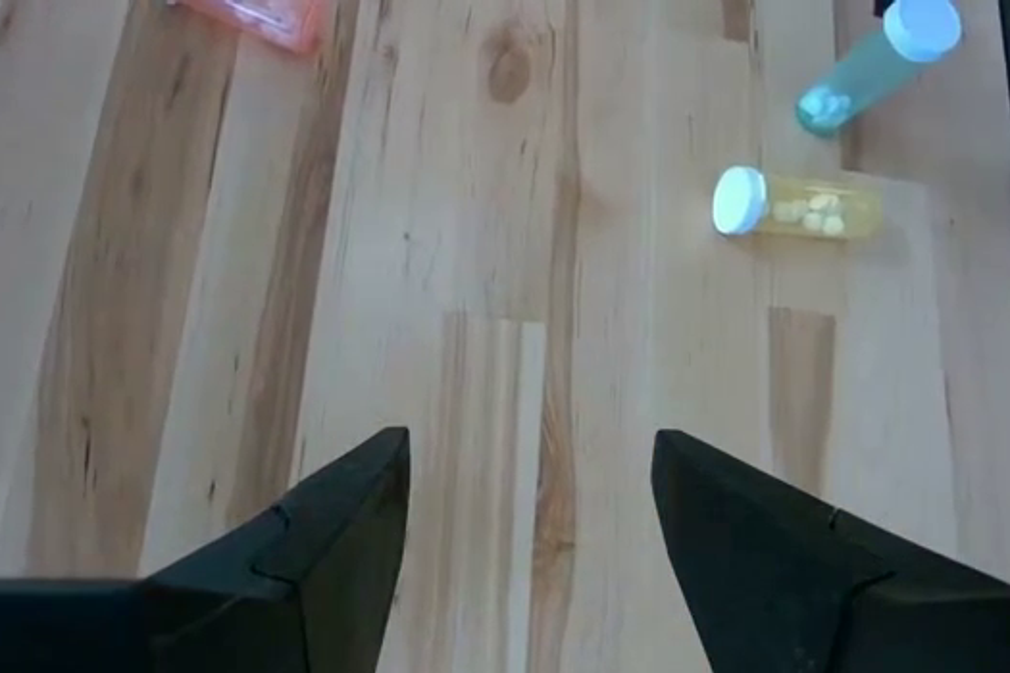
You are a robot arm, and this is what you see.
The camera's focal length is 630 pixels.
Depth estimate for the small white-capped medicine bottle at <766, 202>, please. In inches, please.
9.5
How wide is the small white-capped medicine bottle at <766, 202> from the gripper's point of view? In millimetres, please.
22
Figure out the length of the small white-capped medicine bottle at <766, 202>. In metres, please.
0.069
